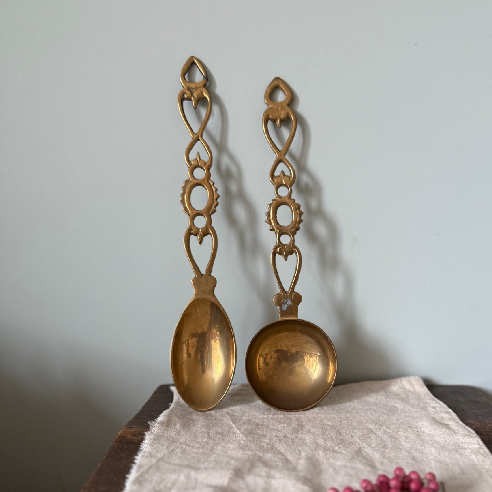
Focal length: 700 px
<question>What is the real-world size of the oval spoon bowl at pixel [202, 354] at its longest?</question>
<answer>8.6 cm</answer>
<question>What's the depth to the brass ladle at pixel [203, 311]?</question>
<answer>53.6 cm</answer>
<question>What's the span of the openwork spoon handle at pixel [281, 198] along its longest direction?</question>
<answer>18.5 cm</answer>
